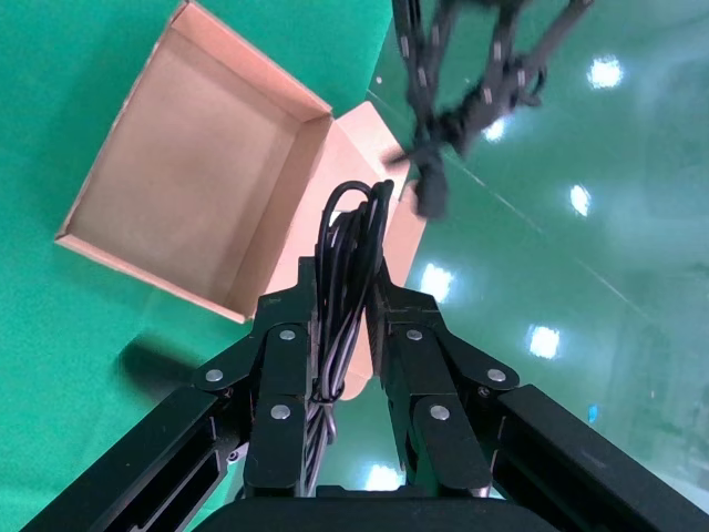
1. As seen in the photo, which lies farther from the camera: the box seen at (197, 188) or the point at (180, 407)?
The box seen at (197, 188).
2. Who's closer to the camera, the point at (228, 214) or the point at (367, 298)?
The point at (367, 298).
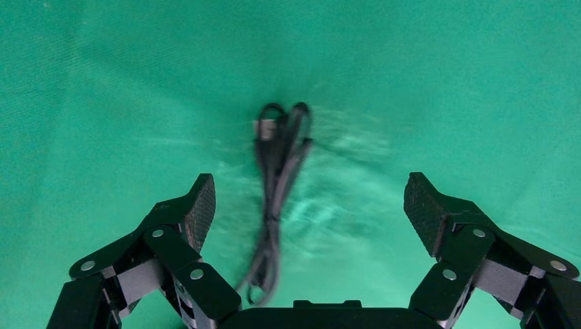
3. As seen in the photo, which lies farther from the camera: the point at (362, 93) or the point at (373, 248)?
The point at (373, 248).
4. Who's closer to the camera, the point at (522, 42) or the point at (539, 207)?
The point at (522, 42).
